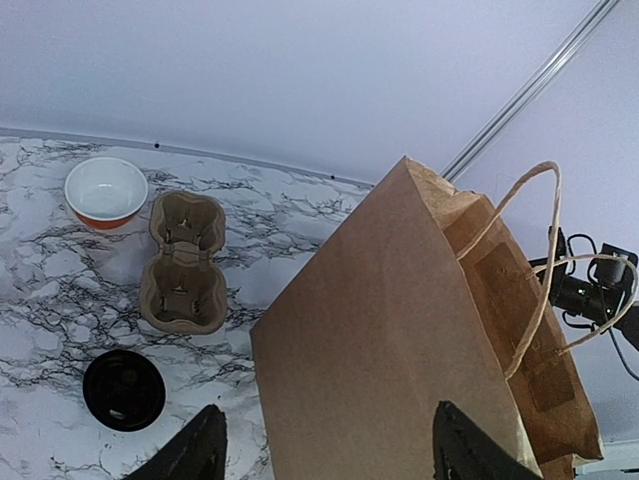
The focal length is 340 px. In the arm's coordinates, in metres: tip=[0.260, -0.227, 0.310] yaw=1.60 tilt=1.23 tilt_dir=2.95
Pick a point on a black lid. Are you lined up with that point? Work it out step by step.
Black lid: at (123, 387)
Going straight down, the gripper lands at: (182, 462)
Error right in the image ~ -0.078 m
Error up in the image ~ 0.065 m
Image right, in the arm's axes = (cos(yaw), sin(yaw)) = (cos(1.60), sin(1.60)) = (-0.029, 1.000)
Image up, in the arm's axes = (-sin(yaw), cos(yaw)) = (-1.000, -0.029)
Move = error right * image right + error up * image up = -0.078 * (-0.029, 1.000) + 0.065 * (-1.000, -0.029) = (-0.063, -0.080) m
Target = tip + move = (0.260, -0.227) + (-0.063, -0.080) = (0.197, -0.307) m
Length of the move = sqrt((-0.063)**2 + (-0.080)**2) = 0.102 m
Lined up (within 0.02 m)? 0.102 >= 0.02, so no
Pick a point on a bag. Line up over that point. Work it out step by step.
Bag: at (389, 327)
Going straight down, the gripper lands at: (182, 462)
Error right in the image ~ 0.081 m
Error up in the image ~ 0.082 m
Image right, in the arm's axes = (cos(yaw), sin(yaw)) = (cos(1.60), sin(1.60)) = (-0.029, 1.000)
Image up, in the arm's axes = (-sin(yaw), cos(yaw)) = (-1.000, -0.029)
Move = error right * image right + error up * image up = 0.081 * (-0.029, 1.000) + 0.082 * (-1.000, -0.029) = (-0.084, 0.079) m
Target = tip + move = (0.260, -0.227) + (-0.084, 0.079) = (0.176, -0.148) m
Length of the move = sqrt((-0.084)**2 + 0.079**2) = 0.115 m
Already lined up (within 0.02 m)? 0.115 >= 0.02, so no
